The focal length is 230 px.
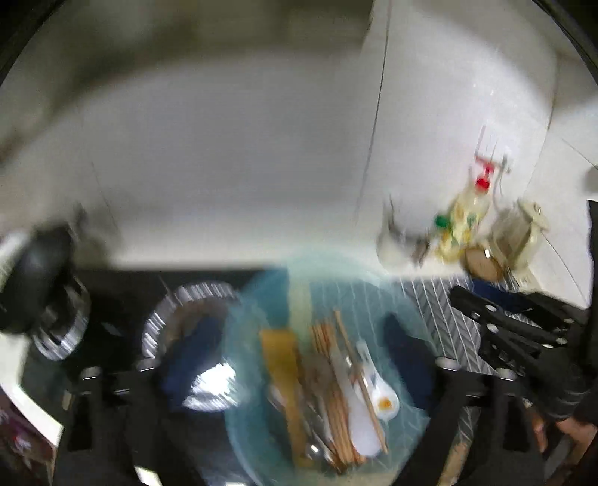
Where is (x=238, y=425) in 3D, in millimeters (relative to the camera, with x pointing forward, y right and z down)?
(165, -55, 158)

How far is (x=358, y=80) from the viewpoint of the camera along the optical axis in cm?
29.9

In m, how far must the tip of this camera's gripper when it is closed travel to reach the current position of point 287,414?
0.209

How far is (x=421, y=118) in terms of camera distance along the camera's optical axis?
1.121ft

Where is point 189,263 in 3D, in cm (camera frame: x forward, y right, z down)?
(47.3, -24.3, 2.0)

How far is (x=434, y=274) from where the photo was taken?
0.479m

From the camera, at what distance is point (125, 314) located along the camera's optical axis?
36.4cm

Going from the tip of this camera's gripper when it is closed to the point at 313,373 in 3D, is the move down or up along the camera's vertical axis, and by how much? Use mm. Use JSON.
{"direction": "down", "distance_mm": 134}

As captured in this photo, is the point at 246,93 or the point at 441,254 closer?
the point at 246,93

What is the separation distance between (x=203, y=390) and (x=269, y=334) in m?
0.141

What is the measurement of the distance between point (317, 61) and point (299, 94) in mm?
68

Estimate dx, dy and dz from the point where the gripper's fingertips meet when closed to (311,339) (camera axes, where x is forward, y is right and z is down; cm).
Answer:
(22.5, 2.2, 10.2)

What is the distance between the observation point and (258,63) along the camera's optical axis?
0.272m

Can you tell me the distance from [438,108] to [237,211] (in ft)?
1.548

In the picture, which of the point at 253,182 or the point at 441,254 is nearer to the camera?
the point at 253,182

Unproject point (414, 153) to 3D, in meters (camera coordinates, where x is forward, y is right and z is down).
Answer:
(0.394, 0.237, -0.207)

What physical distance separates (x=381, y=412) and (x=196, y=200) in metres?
0.513

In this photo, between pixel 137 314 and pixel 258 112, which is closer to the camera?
pixel 258 112

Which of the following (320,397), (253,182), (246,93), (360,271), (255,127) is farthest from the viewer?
(360,271)

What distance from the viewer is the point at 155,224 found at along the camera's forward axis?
0.474 meters

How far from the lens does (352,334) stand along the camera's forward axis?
37.1 centimetres

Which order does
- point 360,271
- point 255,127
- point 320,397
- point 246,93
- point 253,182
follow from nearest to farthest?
point 320,397 → point 246,93 → point 255,127 → point 253,182 → point 360,271

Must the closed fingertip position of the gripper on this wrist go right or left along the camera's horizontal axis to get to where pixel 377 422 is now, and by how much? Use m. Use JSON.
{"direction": "right", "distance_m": 0.109}

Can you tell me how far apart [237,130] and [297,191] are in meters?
0.171

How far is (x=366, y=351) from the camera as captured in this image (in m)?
0.339

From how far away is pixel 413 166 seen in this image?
0.417 meters

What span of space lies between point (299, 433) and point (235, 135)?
473 mm
